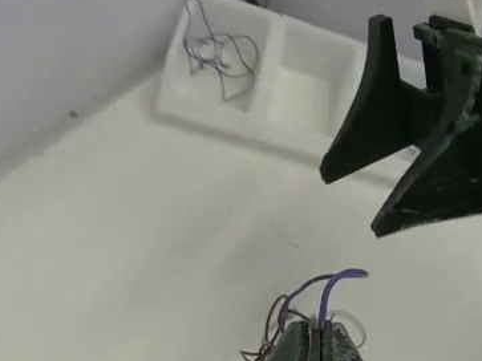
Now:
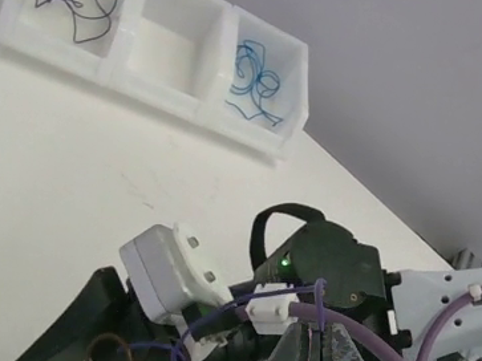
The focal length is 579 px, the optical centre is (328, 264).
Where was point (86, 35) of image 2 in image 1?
[233, 93]
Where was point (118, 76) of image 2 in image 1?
[261, 127]
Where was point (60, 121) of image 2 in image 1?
[213, 174]
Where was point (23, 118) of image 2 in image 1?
[182, 176]
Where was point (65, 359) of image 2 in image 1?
moved
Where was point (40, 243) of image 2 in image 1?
[198, 287]
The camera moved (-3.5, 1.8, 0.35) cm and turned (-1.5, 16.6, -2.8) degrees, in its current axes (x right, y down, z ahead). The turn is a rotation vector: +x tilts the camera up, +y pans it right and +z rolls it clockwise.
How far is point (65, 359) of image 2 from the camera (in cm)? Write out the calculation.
Same point in image 1: it moved, so can't triangulate
Depth by eye ≈ 32.1 cm
